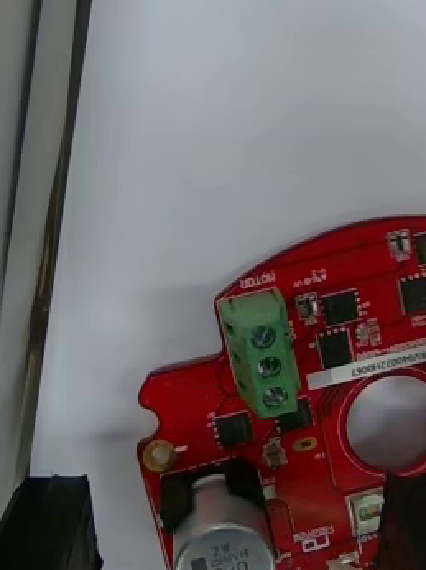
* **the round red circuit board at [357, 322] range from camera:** 11.4 cm
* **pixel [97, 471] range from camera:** 12.4 cm
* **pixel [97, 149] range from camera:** 10.0 cm
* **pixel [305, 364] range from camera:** 11.5 cm
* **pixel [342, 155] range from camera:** 10.5 cm
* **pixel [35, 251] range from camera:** 10.3 cm
